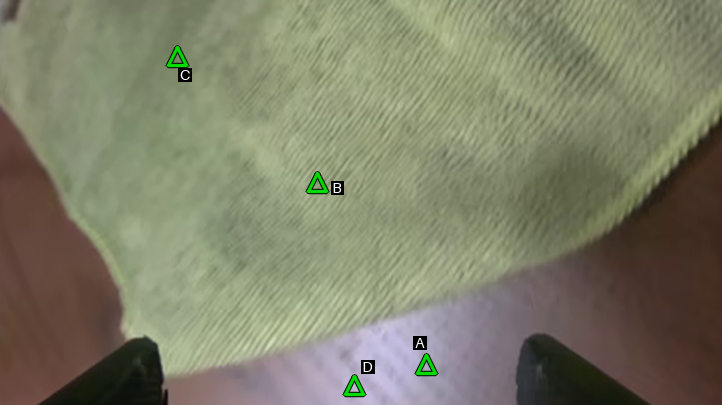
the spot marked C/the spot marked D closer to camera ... The spot marked D
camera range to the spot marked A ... 168 mm
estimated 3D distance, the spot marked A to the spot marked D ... 27 mm
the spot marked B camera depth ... 184 mm
